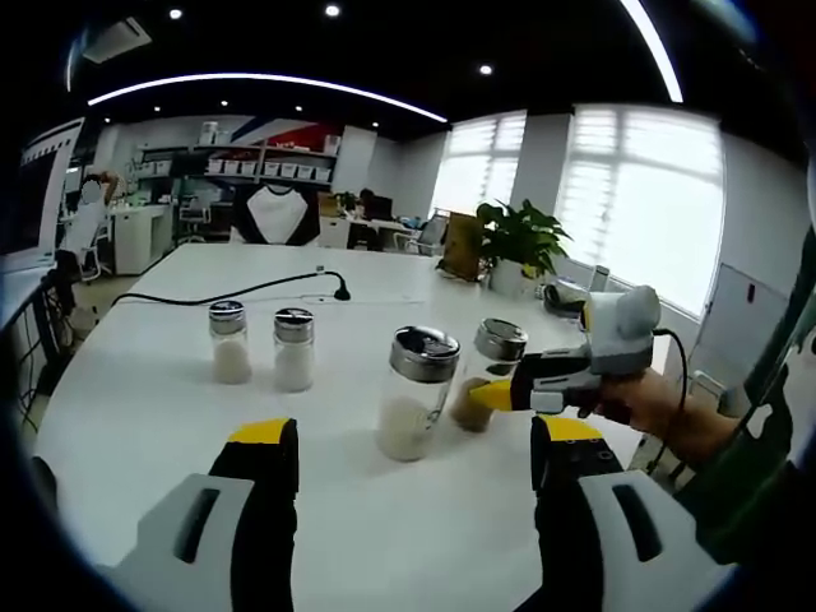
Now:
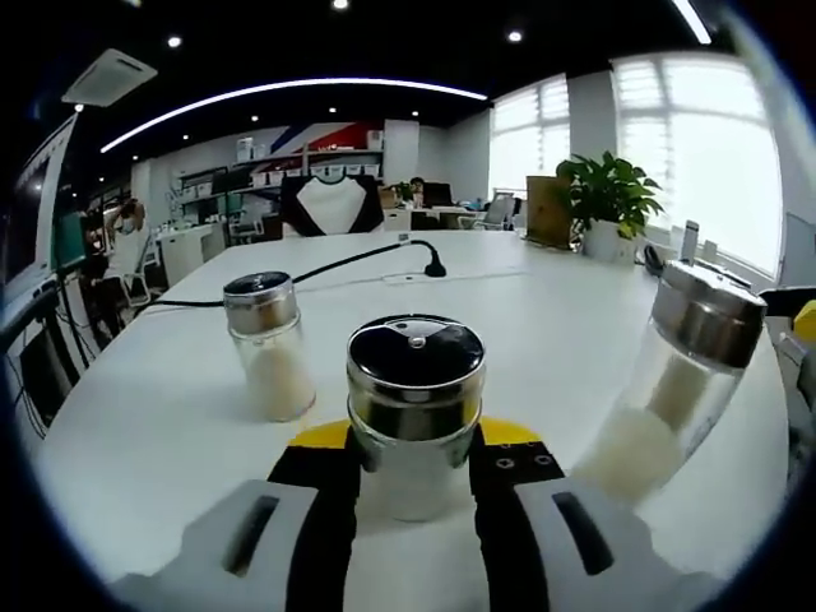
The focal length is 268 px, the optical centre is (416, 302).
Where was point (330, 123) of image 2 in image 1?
[293, 120]
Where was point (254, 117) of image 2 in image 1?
[224, 102]
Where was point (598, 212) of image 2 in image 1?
[506, 252]
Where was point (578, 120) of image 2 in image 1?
[528, 156]
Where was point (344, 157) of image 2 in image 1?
[299, 157]
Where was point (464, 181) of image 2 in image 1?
[409, 198]
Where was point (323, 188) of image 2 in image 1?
[271, 197]
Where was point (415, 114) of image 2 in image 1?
[375, 125]
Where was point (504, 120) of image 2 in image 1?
[458, 144]
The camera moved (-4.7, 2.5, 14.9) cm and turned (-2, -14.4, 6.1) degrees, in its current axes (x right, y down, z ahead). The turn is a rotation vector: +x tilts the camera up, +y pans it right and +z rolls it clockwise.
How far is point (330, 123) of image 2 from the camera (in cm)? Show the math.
Same point in image 1: (293, 120)
Lens distortion: too large to triangulate
Depth: about 405.9 cm
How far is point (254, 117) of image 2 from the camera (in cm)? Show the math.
Same point in image 1: (224, 102)
Lens distortion: too large to triangulate
Depth: about 322.7 cm
